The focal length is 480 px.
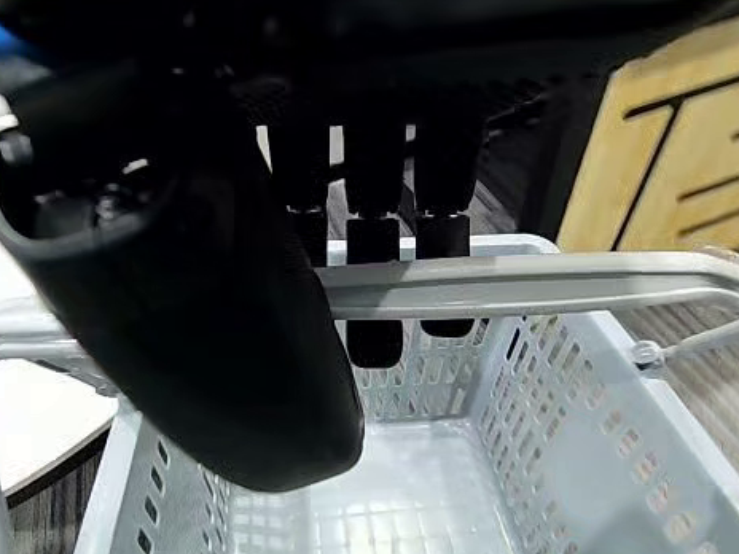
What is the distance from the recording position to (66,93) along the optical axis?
48 millimetres

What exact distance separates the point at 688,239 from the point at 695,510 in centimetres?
70.5

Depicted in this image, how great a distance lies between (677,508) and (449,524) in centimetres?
19.2

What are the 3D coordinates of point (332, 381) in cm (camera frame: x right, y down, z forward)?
(-0.6, 1.6, 7.2)

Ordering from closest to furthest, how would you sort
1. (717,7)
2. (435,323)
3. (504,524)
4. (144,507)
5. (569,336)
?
1. (717,7)
2. (435,323)
3. (144,507)
4. (569,336)
5. (504,524)

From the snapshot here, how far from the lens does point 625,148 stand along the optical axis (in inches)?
23.52

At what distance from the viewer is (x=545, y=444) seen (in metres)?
0.341

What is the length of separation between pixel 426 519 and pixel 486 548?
0.157 feet

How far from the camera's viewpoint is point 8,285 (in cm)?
57.9

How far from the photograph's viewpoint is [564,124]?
0.544 metres

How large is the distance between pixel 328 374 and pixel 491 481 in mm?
389

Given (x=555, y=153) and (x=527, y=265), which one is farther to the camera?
(x=555, y=153)

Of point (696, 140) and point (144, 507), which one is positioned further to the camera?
point (696, 140)

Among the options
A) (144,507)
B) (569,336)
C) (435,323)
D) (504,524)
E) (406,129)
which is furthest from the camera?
(504,524)

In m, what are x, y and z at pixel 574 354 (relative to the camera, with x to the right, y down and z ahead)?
(0.124, 0.047, 0.305)

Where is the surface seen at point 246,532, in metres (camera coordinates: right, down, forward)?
(-0.097, 0.201, 0.375)

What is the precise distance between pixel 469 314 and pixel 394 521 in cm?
34.3

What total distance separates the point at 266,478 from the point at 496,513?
0.371 metres

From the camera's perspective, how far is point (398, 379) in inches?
16.52

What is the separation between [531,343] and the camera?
348mm

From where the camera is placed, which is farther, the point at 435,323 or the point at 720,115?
the point at 720,115

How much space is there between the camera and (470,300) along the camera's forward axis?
0.100 m

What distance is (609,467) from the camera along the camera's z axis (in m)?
0.278
